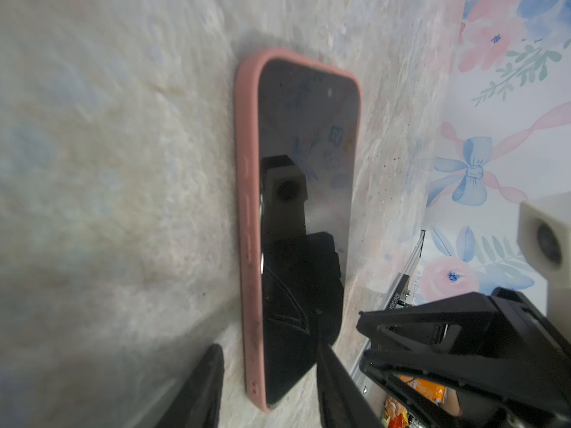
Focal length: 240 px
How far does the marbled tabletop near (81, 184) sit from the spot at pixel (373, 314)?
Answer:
0.17 m
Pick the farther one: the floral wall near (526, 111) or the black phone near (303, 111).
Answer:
the floral wall
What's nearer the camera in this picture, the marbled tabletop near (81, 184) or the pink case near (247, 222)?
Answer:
the marbled tabletop
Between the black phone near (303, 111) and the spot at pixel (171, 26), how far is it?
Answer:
0.05 m
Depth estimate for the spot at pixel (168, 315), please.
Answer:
0.07 m
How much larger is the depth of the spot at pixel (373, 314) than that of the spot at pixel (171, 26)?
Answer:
0.11 m
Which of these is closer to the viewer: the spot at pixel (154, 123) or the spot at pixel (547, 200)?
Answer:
the spot at pixel (154, 123)
